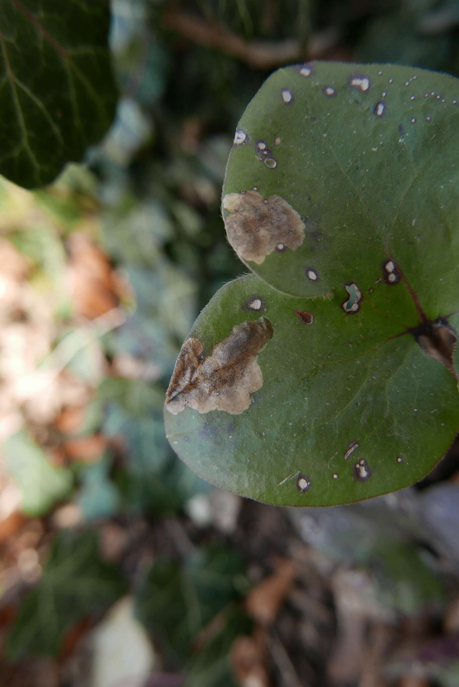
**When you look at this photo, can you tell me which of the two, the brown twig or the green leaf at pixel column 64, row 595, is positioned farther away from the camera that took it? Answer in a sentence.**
It's the green leaf.

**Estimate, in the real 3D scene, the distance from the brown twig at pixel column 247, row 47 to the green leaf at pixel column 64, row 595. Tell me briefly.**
About 0.153m apart.

